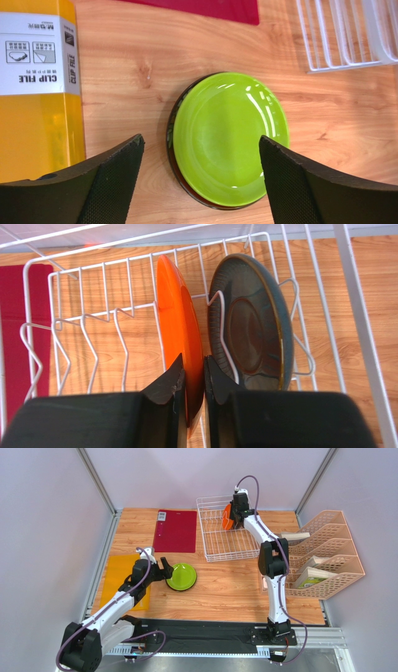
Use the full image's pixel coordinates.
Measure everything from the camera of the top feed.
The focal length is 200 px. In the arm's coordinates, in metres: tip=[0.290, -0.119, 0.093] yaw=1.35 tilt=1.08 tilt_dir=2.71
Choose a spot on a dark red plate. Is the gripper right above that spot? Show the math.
Dark red plate: at (171, 144)
Spot straight below the gripper: (179, 141)
Error right in the image ≈ -0.008 m
Error up in the image ≈ -0.004 m
Image right, in the arm's axes = (cos(yaw), sin(yaw)) = (cos(1.35), sin(1.35)) = (0.219, 0.976)
Image up, in the arm's axes = (-sin(yaw), cos(yaw)) = (-0.976, 0.219)
Move = error right × image right + error up × image up = -0.008 × (0.219, 0.976) + (-0.004) × (-0.976, 0.219) = (0.002, -0.009) m
New position = tip + move = (0.290, -0.119) + (0.002, -0.009) = (0.292, -0.128) m
Distance to move = √(0.002² + (-0.009)²) = 0.009 m
Lined up (within 0.02 m)? 0.009 < 0.02, so yes
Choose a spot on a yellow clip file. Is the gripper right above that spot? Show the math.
Yellow clip file: at (37, 93)
Spot straight below the gripper: (179, 141)
Error right in the image ≈ -0.125 m
Error up in the image ≈ 0.037 m
Image right, in the arm's axes = (cos(yaw), sin(yaw)) = (cos(1.35), sin(1.35)) = (0.219, 0.976)
Image up, in the arm's axes = (-sin(yaw), cos(yaw)) = (-0.976, 0.219)
Move = error right × image right + error up × image up = -0.125 × (0.219, 0.976) + 0.037 × (-0.976, 0.219) = (-0.063, -0.114) m
New position = tip + move = (0.290, -0.119) + (-0.063, -0.114) = (0.227, -0.233) m
Distance to move = √((-0.063)² + (-0.114)²) = 0.130 m
Lined up (within 0.02 m)? 0.130 ≥ 0.02, so no
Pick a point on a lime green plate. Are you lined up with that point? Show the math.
Lime green plate: at (228, 140)
Spot straight below the gripper: (179, 141)
Error right in the image ≈ 0.065 m
Error up in the image ≈ 0.002 m
Image right, in the arm's axes = (cos(yaw), sin(yaw)) = (cos(1.35), sin(1.35)) = (0.219, 0.976)
Image up, in the arm's axes = (-sin(yaw), cos(yaw)) = (-0.976, 0.219)
Move = error right × image right + error up × image up = 0.065 × (0.219, 0.976) + 0.002 × (-0.976, 0.219) = (0.012, 0.064) m
New position = tip + move = (0.290, -0.119) + (0.012, 0.064) = (0.302, -0.055) m
Distance to move = √(0.012² + 0.064²) = 0.065 m
Lined up (within 0.02 m)? 0.065 ≥ 0.02, so no
